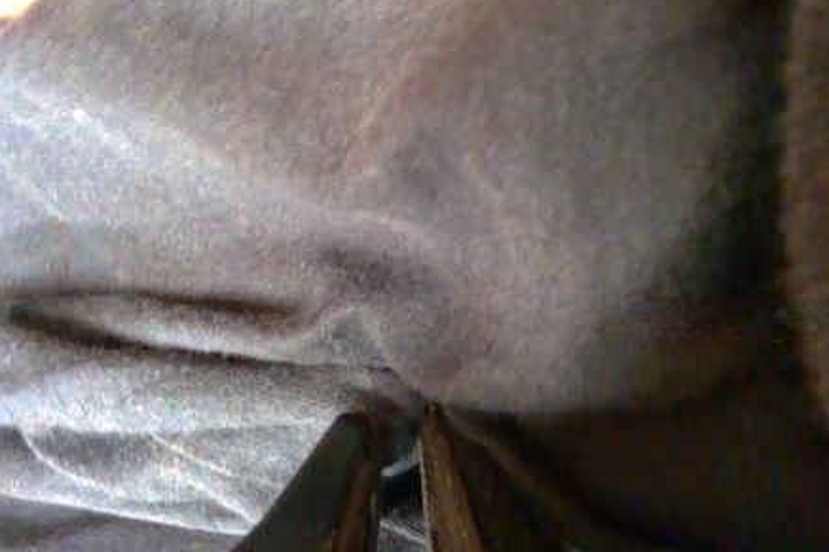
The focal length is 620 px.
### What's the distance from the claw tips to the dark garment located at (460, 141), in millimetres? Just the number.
47

